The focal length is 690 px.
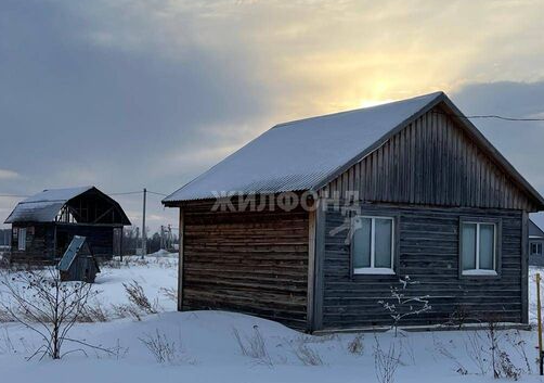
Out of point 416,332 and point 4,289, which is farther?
point 4,289

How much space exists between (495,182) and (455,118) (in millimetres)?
1993

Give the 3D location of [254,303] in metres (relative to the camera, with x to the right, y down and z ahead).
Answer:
(-0.38, 2.39, 14.71)

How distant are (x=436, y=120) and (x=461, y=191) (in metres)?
1.72

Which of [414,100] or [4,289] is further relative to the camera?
[4,289]

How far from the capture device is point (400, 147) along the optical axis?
1473 centimetres

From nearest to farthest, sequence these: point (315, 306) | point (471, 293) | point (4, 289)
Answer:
point (315, 306), point (471, 293), point (4, 289)

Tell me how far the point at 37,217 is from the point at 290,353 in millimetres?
32106

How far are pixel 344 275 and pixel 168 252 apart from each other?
6270 cm

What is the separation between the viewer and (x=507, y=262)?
16366 mm

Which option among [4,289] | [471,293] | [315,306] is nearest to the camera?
[315,306]

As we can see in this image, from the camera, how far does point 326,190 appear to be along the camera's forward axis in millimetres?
13404

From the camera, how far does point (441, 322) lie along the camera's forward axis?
15060mm

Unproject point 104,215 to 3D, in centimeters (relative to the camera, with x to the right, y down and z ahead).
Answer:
(-1045, 149, 4308)

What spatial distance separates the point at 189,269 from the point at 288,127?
4.96 metres

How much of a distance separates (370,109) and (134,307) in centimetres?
772

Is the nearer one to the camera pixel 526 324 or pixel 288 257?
pixel 288 257

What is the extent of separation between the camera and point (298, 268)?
13.6 meters

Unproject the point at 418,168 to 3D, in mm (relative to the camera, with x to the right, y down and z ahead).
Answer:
(3206, -497, 14937)

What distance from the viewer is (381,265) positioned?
1438cm

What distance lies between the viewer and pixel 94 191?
137 ft

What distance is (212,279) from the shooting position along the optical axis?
637 inches

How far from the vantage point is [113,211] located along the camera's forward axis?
43.5 meters
